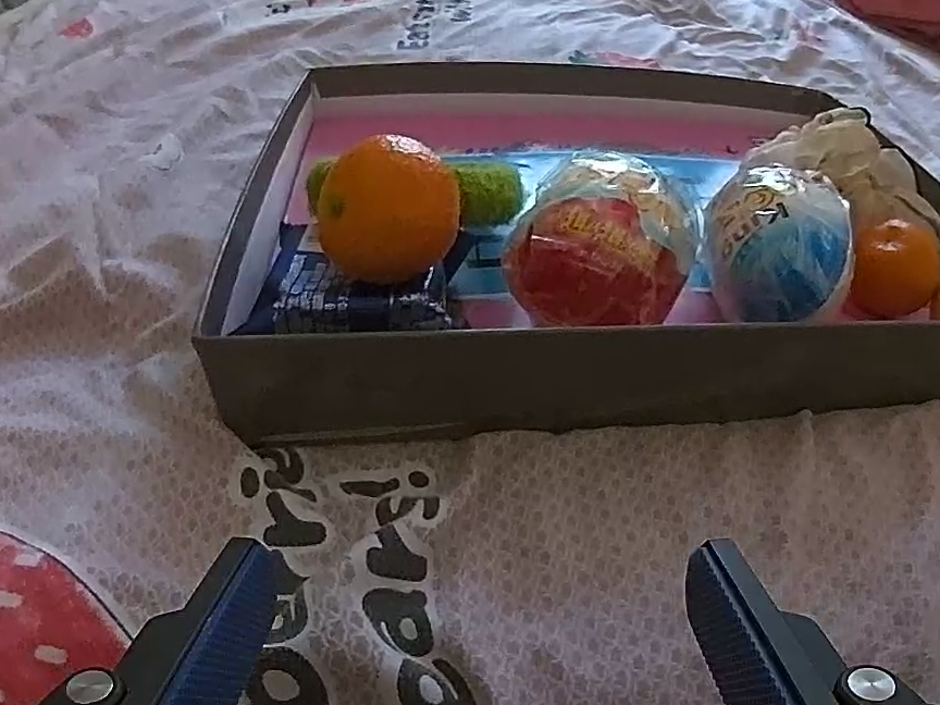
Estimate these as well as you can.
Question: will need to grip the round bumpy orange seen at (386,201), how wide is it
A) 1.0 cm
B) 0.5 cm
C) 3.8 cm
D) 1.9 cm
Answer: C

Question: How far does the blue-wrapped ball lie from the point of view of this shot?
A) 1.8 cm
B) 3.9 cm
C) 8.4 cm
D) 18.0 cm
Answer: D

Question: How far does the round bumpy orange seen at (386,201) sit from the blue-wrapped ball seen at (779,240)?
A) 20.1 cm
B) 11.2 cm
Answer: B

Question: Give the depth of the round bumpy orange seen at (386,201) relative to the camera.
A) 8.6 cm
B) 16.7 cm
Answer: B

